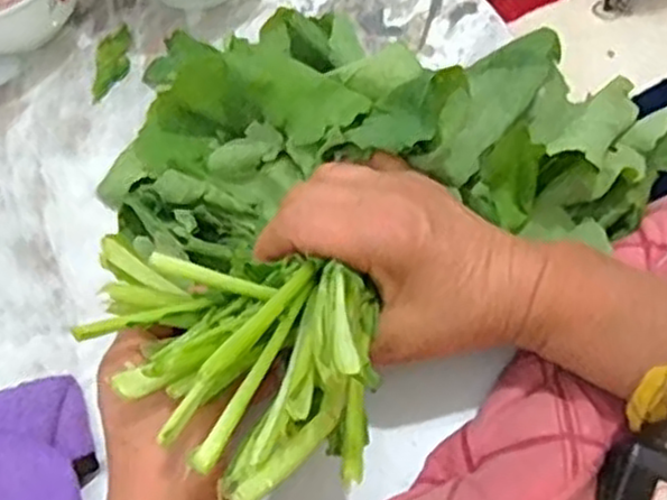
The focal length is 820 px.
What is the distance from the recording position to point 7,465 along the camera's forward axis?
1.247 ft

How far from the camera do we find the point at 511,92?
0.43m

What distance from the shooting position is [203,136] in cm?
46.7

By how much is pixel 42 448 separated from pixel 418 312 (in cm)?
19.1

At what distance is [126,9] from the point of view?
0.56 meters

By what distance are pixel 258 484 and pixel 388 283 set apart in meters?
0.11

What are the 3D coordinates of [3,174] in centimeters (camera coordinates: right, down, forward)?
(-19.9, -4.5, 49.0)

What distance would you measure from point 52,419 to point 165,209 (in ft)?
0.40

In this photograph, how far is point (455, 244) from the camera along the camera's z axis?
1.135 feet

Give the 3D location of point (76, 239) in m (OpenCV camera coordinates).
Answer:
(-0.145, -0.006, 0.460)

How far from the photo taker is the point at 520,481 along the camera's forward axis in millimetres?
330

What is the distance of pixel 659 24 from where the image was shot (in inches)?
24.91

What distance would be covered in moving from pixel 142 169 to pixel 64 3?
13.1 centimetres

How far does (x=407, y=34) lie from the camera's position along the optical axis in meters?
0.51

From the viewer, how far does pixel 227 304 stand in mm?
342

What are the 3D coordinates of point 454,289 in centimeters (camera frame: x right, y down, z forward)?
(5.0, 1.7, 34.3)
